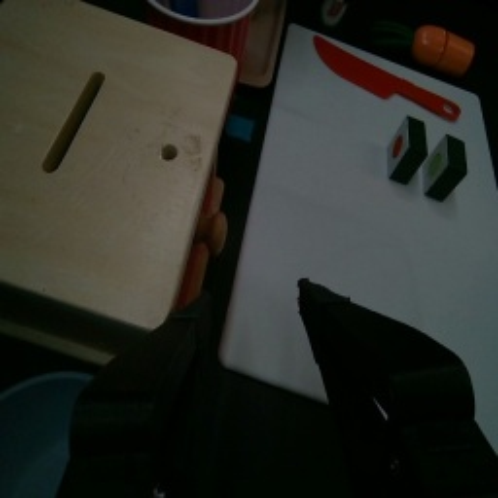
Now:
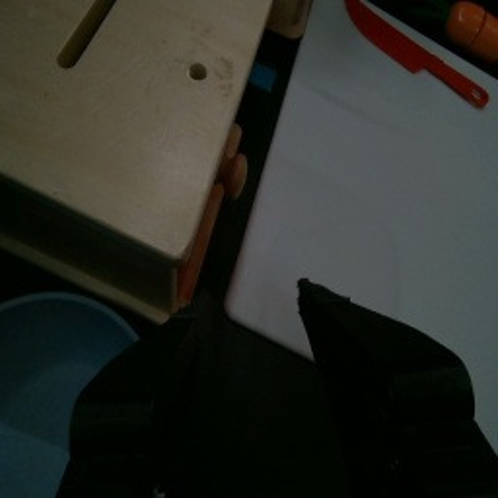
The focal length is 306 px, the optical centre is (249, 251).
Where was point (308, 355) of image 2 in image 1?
[303, 391]
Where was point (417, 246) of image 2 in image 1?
[403, 265]
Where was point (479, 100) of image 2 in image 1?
[451, 113]
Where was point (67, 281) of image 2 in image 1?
[66, 355]
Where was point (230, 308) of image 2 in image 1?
[224, 356]
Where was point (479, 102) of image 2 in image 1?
[452, 115]
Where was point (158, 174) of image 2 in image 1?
[136, 255]
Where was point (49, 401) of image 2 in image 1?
[54, 477]
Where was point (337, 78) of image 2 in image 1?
[312, 117]
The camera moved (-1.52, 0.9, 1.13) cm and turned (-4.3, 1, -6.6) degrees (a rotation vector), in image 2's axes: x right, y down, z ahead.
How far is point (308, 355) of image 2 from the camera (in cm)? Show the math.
Match in image 1: (303, 391)
Lens distortion: small, but non-square pixels can throw off triangulation
Depth ~ 23.3 cm
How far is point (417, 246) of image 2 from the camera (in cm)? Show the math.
Match in image 1: (403, 265)
Lens distortion: small
Corrected for the turn = (403, 265) rotated by (4.3, -1, 6.6) degrees = (395, 259)
Shift in x = 395 - 417 = -22 px
Pixels from centre = 395 - 249 = 146 px
Depth = (focal length * move right - pixels from centre * move ahead) / shift = (306 * (-1.52) - 146 * 1.13) / (-22) = (-465.12 - 164.98) / (-22) = -630.1 / (-22) = 28.6 cm
